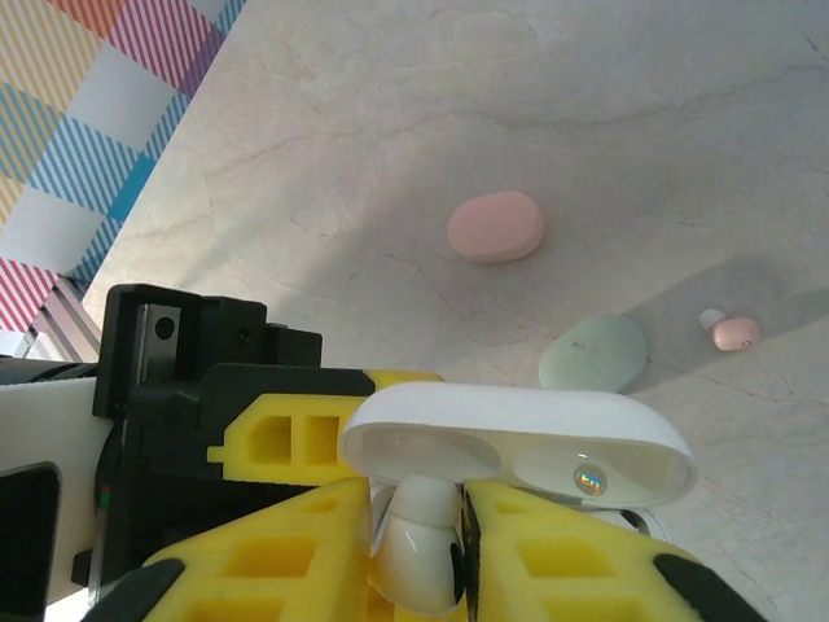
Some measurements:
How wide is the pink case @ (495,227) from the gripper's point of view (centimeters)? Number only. 4.3
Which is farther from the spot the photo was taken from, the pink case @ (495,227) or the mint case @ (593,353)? pink case
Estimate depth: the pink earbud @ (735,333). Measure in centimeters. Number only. 25.4
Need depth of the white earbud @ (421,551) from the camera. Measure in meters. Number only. 0.087
